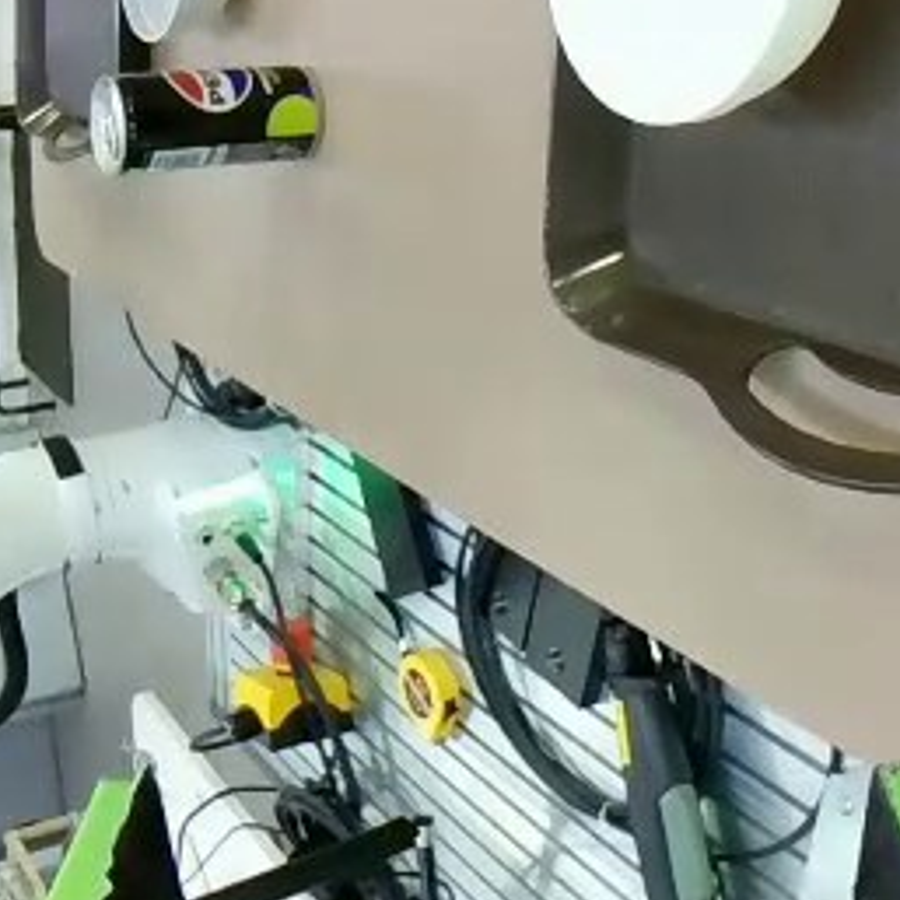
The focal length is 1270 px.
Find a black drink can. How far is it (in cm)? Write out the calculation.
Position in the image: (204, 120)
Edge pixels: (90, 126), (321, 109)
Apparent size = √((321 - 90)² + (126 - 109)²) = 232 px
True size ≈ 12.3 cm
Distance from the camera = focal length · true size / apparent size = 1270 · 12.3 / 232 = 67.3 cm
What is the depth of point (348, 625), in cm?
105.7
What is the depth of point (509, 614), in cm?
83.4
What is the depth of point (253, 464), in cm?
110.9
